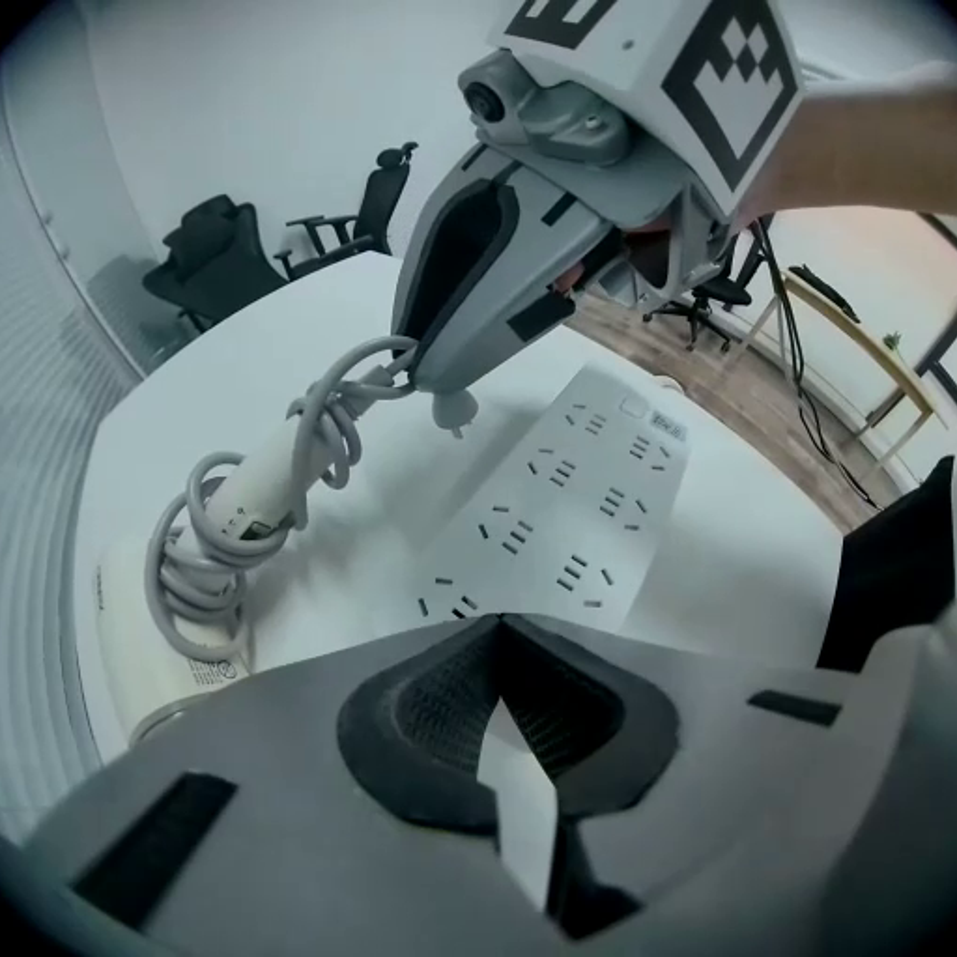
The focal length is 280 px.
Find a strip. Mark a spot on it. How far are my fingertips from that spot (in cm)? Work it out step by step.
Where the fingertips would meet: at (512, 606), depth ≈ 11.0 cm
Strip: at (578, 505), depth ≈ 13.3 cm
Forward = object depth − fingertip depth = 13.3 − 11.0 = 2.3 cm
Right of the fingertips ≈ 3.3 cm
Down from the fingertips ≈ -4.0 cm
Total distance = √(forward² + right² + down²) = √(2.3² + 3.3² + (-4.0)²) = 5.7 cm
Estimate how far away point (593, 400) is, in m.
0.168
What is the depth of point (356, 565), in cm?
15.0
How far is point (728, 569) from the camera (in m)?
0.153
